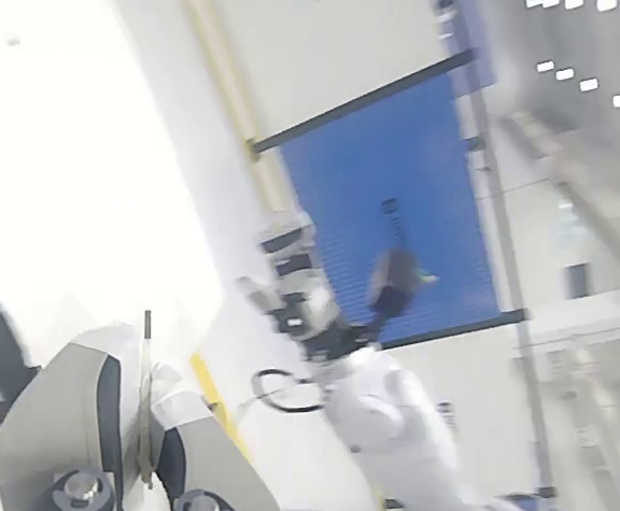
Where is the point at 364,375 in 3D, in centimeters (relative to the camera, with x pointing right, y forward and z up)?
(6.1, 58.5, -12.9)

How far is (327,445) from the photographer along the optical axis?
326.5cm

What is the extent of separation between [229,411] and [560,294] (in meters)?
4.238

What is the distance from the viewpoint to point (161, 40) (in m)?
2.592

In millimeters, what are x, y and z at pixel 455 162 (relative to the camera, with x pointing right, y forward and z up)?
(734, 3192, 461)

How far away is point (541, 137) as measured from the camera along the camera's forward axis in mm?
5868

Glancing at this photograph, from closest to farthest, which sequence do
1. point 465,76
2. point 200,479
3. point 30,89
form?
1. point 200,479
2. point 30,89
3. point 465,76

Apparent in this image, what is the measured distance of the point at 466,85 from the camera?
306.8cm

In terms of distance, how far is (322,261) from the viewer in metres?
3.516

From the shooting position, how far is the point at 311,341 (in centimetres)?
57.4

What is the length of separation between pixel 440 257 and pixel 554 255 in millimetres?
2492

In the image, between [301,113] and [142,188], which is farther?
[301,113]

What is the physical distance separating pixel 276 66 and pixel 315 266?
2.740 m

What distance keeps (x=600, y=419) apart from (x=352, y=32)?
3746mm

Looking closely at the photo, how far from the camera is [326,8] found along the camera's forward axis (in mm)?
2988

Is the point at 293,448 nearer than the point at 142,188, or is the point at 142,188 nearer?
the point at 142,188

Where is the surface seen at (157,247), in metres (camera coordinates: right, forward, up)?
(-0.187, 0.651, 0.015)

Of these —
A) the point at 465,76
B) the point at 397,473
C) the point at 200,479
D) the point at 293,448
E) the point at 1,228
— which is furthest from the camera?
the point at 465,76

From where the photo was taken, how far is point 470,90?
3085 millimetres

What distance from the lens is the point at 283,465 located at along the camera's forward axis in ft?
8.107

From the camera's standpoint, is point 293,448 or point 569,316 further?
point 569,316

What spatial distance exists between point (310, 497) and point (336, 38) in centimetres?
239.6

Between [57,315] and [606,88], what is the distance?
6151 mm
